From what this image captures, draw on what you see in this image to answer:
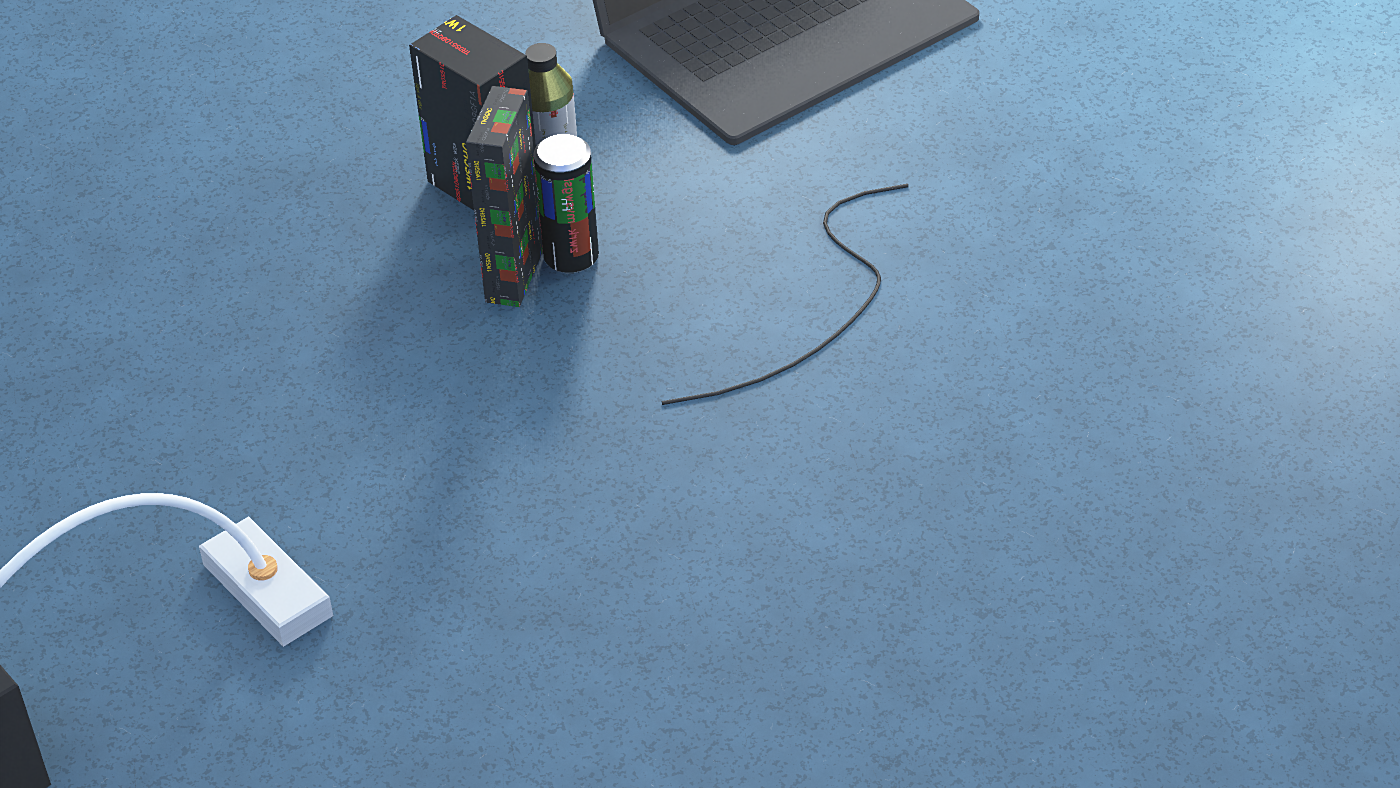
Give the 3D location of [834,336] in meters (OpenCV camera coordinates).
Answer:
(0.124, -0.053, 2.533)

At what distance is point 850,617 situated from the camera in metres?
2.296

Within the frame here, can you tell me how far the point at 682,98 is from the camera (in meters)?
2.775

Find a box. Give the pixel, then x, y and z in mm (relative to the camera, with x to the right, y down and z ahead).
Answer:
[505,195], at (-176, -180, 2482)

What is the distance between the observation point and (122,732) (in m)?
2.235

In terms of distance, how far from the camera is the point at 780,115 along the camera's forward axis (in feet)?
9.028

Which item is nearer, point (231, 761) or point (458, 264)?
point (231, 761)

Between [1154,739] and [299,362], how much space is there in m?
0.865

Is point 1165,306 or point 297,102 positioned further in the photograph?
point 297,102

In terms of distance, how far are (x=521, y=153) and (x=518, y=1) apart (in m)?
0.457

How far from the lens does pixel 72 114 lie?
2808mm

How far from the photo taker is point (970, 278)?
258.7 cm

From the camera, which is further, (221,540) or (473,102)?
(473,102)

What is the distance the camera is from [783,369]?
8.217 ft

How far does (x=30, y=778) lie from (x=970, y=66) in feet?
3.979

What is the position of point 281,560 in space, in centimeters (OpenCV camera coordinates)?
(-35.5, 14.1, 232.5)

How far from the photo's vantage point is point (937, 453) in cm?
242.7

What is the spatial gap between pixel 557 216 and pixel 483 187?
10.0cm
